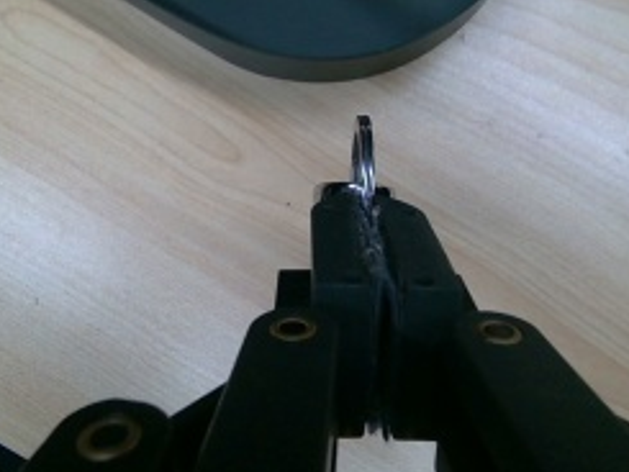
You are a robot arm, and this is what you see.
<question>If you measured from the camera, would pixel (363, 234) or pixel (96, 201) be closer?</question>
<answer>pixel (363, 234)</answer>
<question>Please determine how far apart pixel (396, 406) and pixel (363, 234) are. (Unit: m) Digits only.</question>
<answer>0.030</answer>
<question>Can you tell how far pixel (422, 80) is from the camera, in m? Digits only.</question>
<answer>0.203</answer>
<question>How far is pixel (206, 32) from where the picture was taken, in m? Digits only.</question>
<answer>0.179</answer>
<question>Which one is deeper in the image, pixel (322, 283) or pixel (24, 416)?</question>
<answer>pixel (24, 416)</answer>
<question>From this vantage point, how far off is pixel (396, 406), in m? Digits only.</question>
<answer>0.084</answer>
